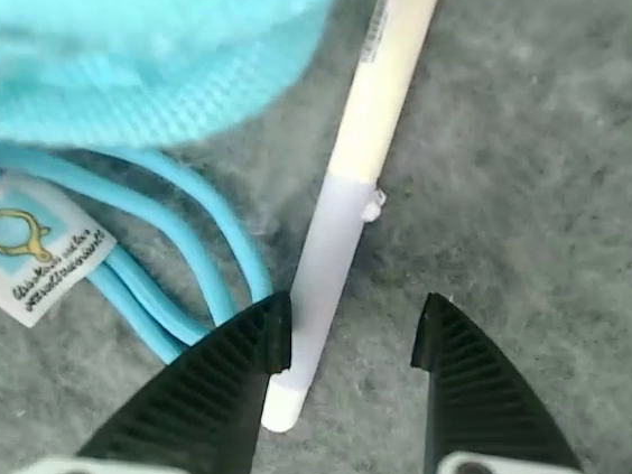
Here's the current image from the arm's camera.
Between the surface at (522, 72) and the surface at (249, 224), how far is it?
Close to 77mm.

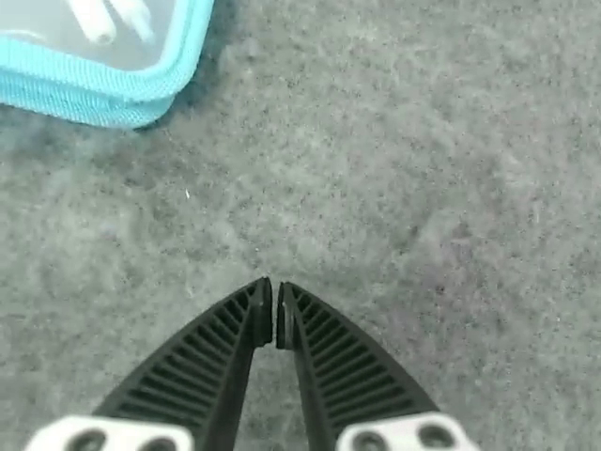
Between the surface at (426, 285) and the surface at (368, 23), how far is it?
Close to 121mm.

